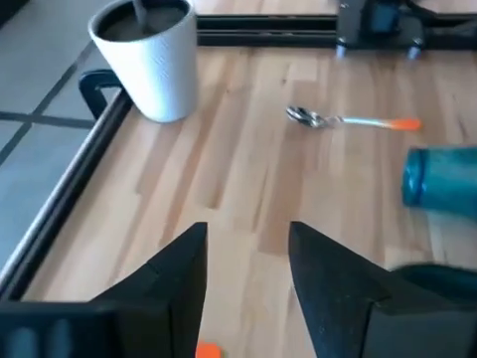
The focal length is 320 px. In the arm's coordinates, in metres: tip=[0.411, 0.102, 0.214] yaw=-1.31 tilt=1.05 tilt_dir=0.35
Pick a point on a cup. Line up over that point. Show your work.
Cup: at (151, 58)
Going straight down, the gripper lands: below the image
Offset right in the image ≈ -0.108 m
Offset up in the image ≈ 0.297 m
Image right, in the arm's axes = (cos(yaw), sin(yaw)) = (cos(-1.31), sin(-1.31)) = (0.258, -0.966)
Image up, in the arm's axes = (-sin(yaw), cos(yaw)) = (0.966, 0.258)
Move = offset right * image right + offset up * image up = -0.108 * (0.258, -0.966) + 0.297 * (0.966, 0.258) = (0.259, 0.181) m
Goal = tip + move = (0.411, 0.102) + (0.259, 0.181) = (0.670, 0.283) m
Distance to move = sqrt(0.259^2 + 0.181^2) = 0.316 m
Lined up to begin with (within 0.02 m)? 0.316 >= 0.02, so no
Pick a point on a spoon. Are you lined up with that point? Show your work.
Spoon: at (298, 113)
Going straight down, the gripper lands: below the image
Offset right in the image ≈ 0.062 m
Offset up in the image ≈ 0.292 m
Image right, in the arm's axes = (cos(yaw), sin(yaw)) = (cos(-1.31), sin(-1.31)) = (0.258, -0.966)
Image up, in the arm's axes = (-sin(yaw), cos(yaw)) = (0.966, 0.258)
Move = offset right * image right + offset up * image up = 0.062 * (0.258, -0.966) + 0.292 * (0.966, 0.258) = (0.298, 0.015) m
Goal = tip + move = (0.411, 0.102) + (0.298, 0.015) = (0.709, 0.117) m
Distance to move = sqrt(0.298^2 + 0.015^2) = 0.298 m
Lined up (within 0.02 m)? 0.298 >= 0.02, so no
